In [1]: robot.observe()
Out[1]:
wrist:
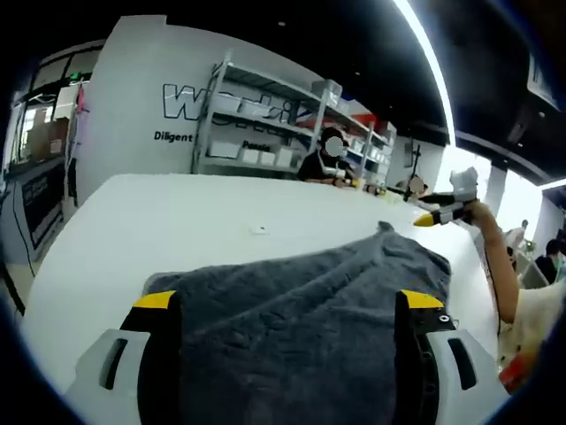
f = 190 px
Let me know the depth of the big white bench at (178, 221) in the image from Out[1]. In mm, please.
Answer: 356 millimetres
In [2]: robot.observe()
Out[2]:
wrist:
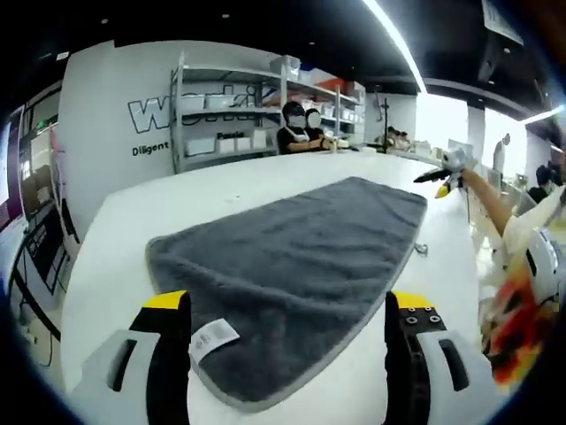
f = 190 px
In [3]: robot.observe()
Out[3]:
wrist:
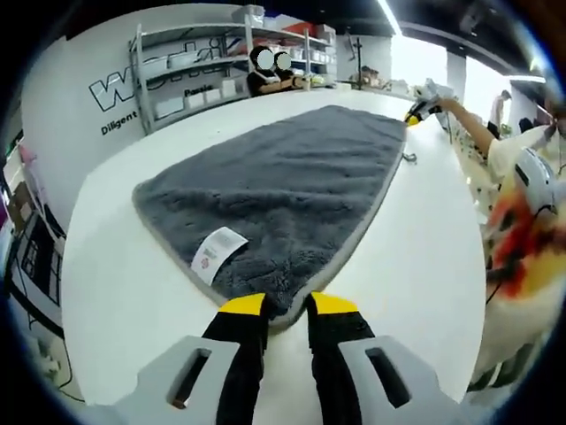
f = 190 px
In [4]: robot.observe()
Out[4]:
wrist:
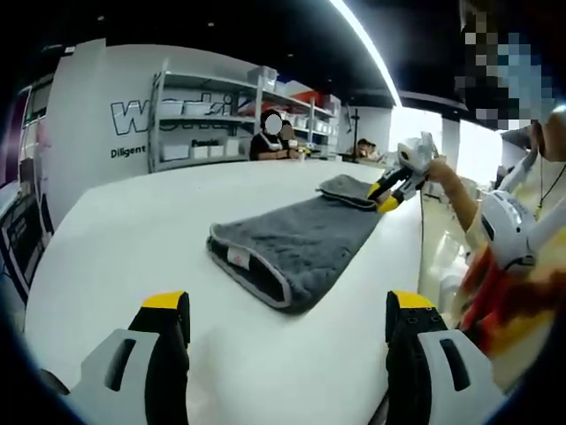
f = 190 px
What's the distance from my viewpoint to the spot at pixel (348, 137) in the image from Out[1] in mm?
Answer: 3027 millimetres
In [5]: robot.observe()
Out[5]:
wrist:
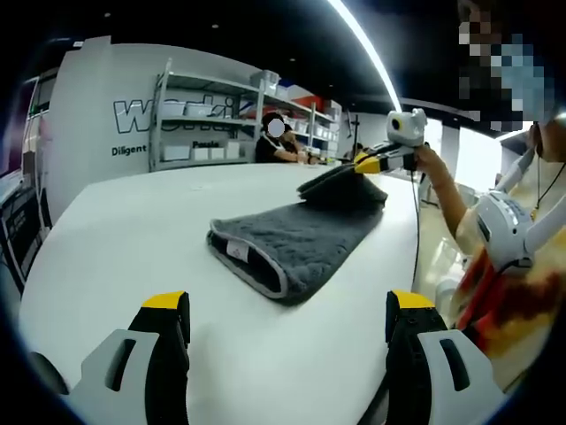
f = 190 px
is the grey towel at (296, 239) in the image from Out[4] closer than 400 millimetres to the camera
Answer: yes
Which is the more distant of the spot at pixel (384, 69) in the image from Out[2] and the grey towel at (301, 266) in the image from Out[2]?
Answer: the spot at pixel (384, 69) in the image from Out[2]
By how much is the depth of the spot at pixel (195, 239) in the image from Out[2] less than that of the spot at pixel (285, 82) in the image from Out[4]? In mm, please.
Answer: 3199 millimetres
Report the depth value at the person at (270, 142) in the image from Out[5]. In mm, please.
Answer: 1763 millimetres
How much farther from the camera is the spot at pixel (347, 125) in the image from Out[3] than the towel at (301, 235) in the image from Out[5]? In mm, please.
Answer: 165 millimetres
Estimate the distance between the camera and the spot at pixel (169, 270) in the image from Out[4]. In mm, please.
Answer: 186 millimetres
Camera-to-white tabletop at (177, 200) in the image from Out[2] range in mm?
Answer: 503 millimetres
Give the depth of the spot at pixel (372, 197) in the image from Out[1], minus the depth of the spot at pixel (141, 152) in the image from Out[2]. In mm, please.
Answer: -388 millimetres
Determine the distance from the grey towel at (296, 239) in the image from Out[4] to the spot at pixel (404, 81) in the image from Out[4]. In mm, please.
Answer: 5226 millimetres
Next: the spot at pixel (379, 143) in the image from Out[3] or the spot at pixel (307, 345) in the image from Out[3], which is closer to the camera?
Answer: the spot at pixel (307, 345) in the image from Out[3]
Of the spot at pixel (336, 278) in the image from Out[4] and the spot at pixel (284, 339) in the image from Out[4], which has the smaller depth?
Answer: the spot at pixel (284, 339) in the image from Out[4]
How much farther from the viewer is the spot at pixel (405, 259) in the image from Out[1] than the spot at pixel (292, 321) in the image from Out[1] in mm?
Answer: 205 millimetres
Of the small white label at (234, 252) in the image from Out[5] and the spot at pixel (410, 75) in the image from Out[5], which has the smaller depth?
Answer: the small white label at (234, 252) in the image from Out[5]
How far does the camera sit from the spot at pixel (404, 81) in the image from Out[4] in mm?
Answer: 3082 millimetres
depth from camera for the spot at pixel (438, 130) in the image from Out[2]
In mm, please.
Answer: 3669 millimetres
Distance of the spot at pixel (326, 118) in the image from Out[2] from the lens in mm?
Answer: 3185 millimetres
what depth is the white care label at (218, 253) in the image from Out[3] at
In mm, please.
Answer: 149 millimetres
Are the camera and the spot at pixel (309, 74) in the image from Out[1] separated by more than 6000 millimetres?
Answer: no
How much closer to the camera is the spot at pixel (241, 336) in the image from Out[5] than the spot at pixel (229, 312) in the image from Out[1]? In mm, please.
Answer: 58 millimetres
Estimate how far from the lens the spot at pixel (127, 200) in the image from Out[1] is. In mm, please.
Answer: 376 millimetres
